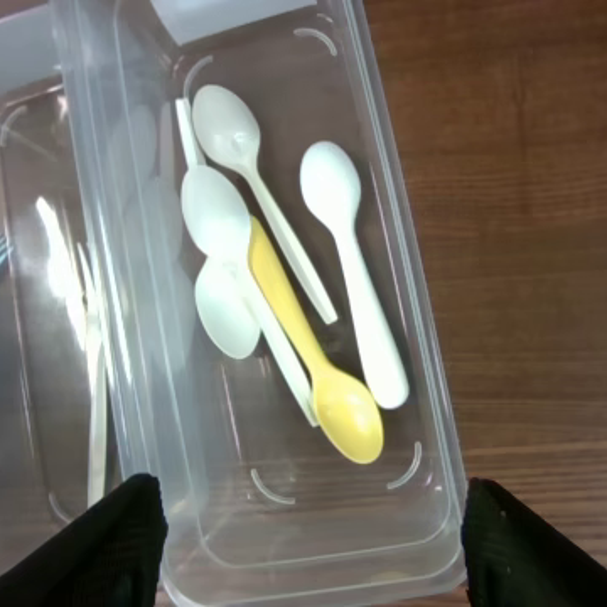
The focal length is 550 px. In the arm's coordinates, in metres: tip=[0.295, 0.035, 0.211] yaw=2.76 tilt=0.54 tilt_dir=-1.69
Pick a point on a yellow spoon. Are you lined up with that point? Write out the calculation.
Yellow spoon: pixel (344, 407)
Going straight down, the gripper lands at: (371, 398)
Gap right in the picture ~ -0.014 m
Gap up in the picture ~ -0.005 m
Picture right, in the arm's axes = (cos(yaw), sin(yaw)) = (cos(2.76), sin(2.76)) = (-0.928, 0.372)
Picture up, in the arm's axes = (-sin(yaw), cos(yaw)) = (-0.372, -0.928)
Move = gap right * picture right + gap up * picture up = -0.014 * (-0.928, 0.372) + (-0.005) * (-0.372, -0.928) = (0.015, -0.001) m
Goal = tip + move = (0.295, 0.035) + (0.015, -0.001) = (0.310, 0.034) m
Distance to move = sqrt(0.015**2 + (-0.001)**2) = 0.015 m
Lined up (within 0.02 m)? 0.015 < 0.02, so yes
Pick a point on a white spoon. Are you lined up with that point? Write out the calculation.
White spoon: pixel (329, 176)
Going straight down, the gripper lands at: (371, 398)
Gap right in the picture ~ -0.023 m
Gap up in the picture ~ 0.123 m
Picture right, in the arm's axes = (cos(yaw), sin(yaw)) = (cos(2.76), sin(2.76)) = (-0.928, 0.372)
Picture up, in the arm's axes = (-sin(yaw), cos(yaw)) = (-0.372, -0.928)
Move = gap right * picture right + gap up * picture up = -0.023 * (-0.928, 0.372) + 0.123 * (-0.372, -0.928) = (-0.024, -0.123) m
Goal = tip + move = (0.295, 0.035) + (-0.024, -0.123) = (0.271, -0.088) m
Distance to move = sqrt((-0.024)**2 + (-0.123)**2) = 0.125 m
Lined up (within 0.02 m)? 0.125 >= 0.02, so no
